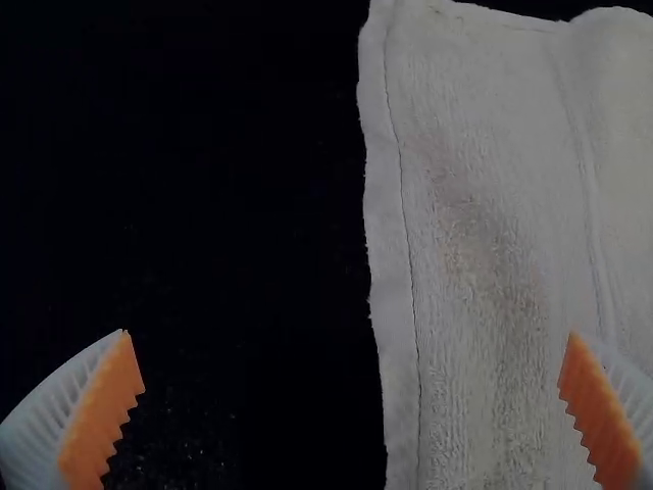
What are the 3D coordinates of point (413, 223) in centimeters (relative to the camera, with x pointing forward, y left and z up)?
(18.4, -1.9, 1.0)

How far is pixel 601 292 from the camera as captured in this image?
17.7 centimetres

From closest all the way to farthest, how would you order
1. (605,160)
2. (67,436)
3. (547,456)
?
(67,436)
(547,456)
(605,160)

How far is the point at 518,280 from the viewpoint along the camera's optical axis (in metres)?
0.176

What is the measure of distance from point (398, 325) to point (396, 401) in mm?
24

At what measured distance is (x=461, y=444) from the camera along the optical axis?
0.163 m

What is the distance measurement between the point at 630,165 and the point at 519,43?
0.068 metres

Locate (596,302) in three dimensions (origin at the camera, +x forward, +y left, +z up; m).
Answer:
(0.176, -0.082, -0.016)

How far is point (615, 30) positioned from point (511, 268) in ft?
0.406

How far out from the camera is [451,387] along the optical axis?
0.168 metres

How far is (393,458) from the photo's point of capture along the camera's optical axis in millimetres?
163

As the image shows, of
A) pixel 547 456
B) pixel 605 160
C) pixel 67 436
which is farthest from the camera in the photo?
pixel 605 160

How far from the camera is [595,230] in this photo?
182 millimetres

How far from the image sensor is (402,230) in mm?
184

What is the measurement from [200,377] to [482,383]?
89mm

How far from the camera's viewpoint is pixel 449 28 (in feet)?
0.685

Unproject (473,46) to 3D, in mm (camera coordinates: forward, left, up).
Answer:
(206, -47, 83)

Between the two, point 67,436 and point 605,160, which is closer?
point 67,436

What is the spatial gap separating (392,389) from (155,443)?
0.260ft

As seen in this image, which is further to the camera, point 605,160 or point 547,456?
point 605,160

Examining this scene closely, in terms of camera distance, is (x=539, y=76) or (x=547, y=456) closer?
(x=547, y=456)

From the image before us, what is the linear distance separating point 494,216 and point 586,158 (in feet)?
0.152

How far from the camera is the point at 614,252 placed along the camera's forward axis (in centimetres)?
18.1
